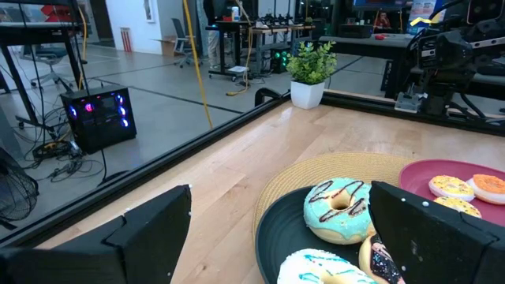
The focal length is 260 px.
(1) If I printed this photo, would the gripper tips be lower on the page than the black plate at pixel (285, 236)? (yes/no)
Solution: No
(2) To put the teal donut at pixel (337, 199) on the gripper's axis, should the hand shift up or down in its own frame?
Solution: down
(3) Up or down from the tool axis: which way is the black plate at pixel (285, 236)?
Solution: down
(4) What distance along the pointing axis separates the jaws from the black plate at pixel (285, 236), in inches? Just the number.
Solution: 5.0
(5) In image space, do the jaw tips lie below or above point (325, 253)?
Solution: Above
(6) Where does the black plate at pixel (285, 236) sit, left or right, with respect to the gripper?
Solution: right
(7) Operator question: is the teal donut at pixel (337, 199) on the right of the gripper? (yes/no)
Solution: Yes
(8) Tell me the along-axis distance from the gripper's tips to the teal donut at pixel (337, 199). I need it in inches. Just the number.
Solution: 5.8
